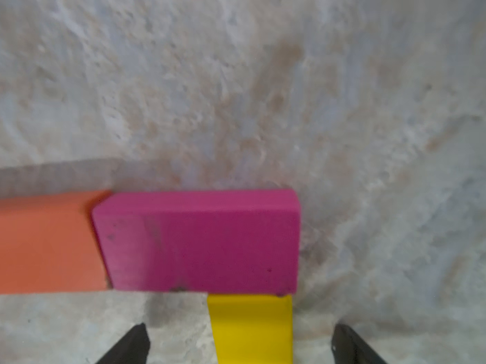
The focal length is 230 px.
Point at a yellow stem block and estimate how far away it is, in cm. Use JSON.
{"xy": [253, 350], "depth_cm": 9.3}
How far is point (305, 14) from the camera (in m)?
0.063
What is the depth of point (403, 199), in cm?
8.0
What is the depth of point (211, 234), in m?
0.073
